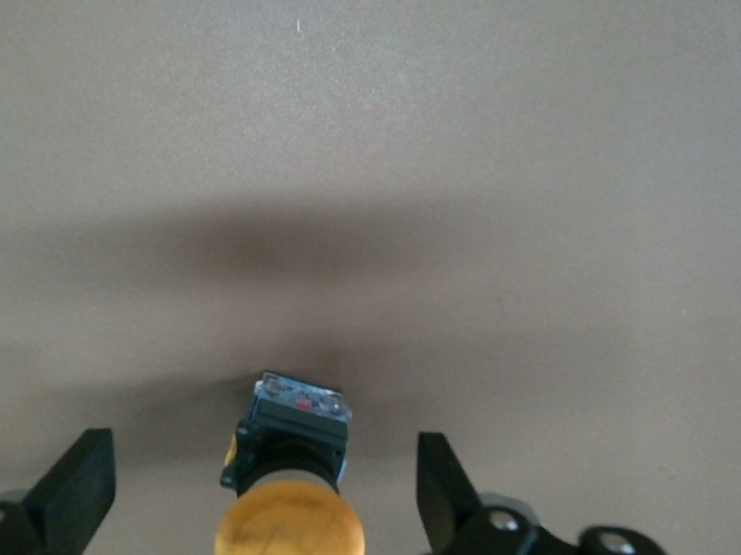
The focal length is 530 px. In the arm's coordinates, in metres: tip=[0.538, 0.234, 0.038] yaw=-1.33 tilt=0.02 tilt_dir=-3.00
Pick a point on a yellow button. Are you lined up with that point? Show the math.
Yellow button: pixel (289, 529)
Going straight down, the gripper lands at: (271, 447)
Gap right in the image ≈ 0.006 m
Gap up in the image ≈ -0.006 m
Image right, in the arm's axes = (cos(yaw), sin(yaw)) = (cos(-1.33), sin(-1.33)) = (0.238, -0.971)
Image up, in the arm's axes = (-sin(yaw), cos(yaw)) = (0.971, 0.238)
Move = gap right * image right + gap up * image up = 0.006 * (0.238, -0.971) + (-0.006) * (0.971, 0.238) = (-0.004, -0.007) m
Goal = tip + move = (0.538, 0.234) + (-0.004, -0.007) = (0.534, 0.227) m
Length of the move = sqrt((-0.004)^2 + (-0.007)^2) = 0.008 m
Lined up (within 0.02 m)? 0.008 < 0.02, so yes
